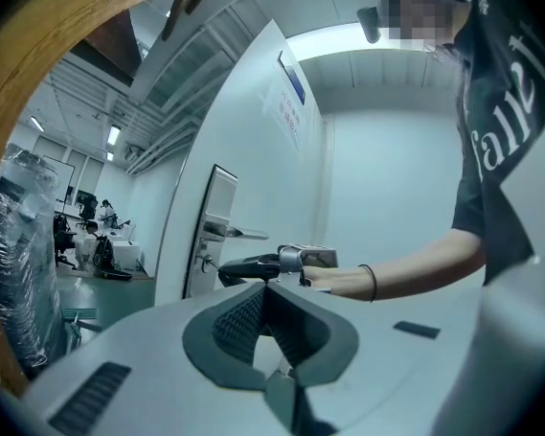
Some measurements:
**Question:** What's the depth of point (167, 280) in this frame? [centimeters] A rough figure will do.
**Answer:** About 22 centimeters

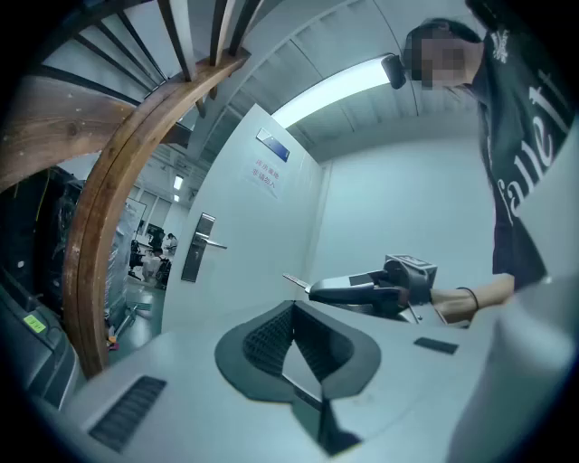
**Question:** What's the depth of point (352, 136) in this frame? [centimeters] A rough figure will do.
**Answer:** About 129 centimeters

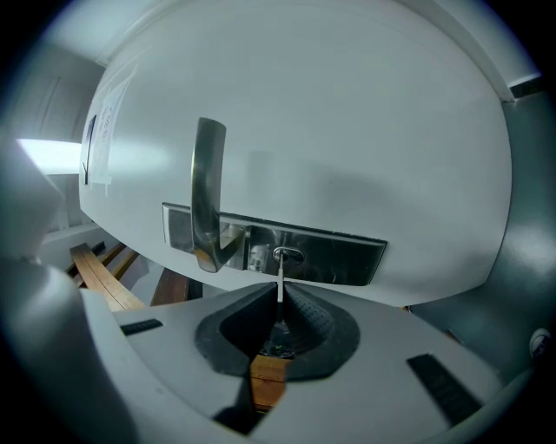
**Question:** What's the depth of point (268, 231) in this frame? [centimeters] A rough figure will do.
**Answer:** About 16 centimeters

